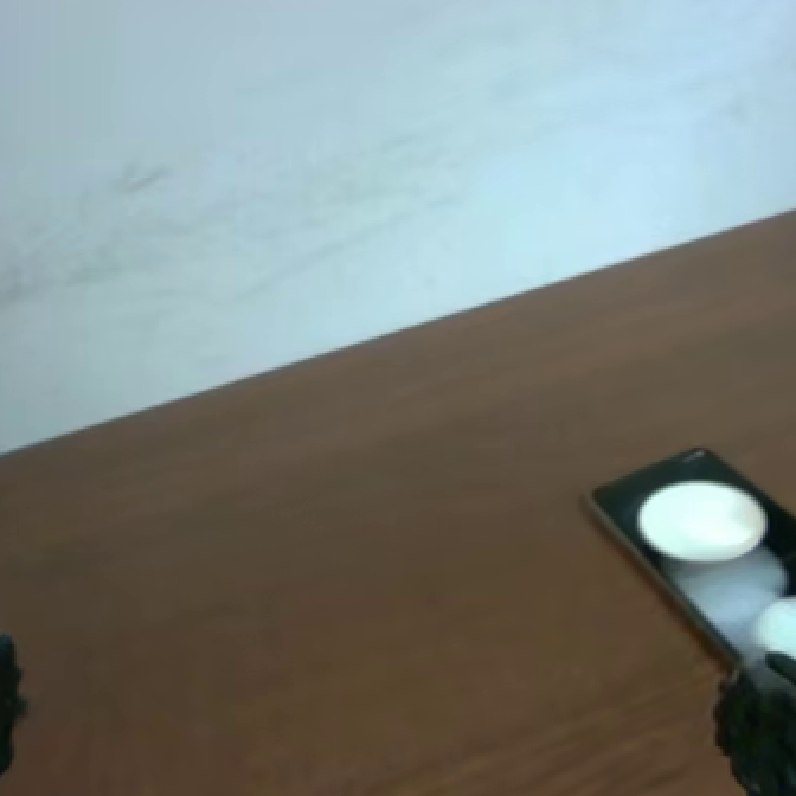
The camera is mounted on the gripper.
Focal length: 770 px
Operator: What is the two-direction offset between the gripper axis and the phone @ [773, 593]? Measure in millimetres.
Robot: Right by 163mm, then down by 138mm
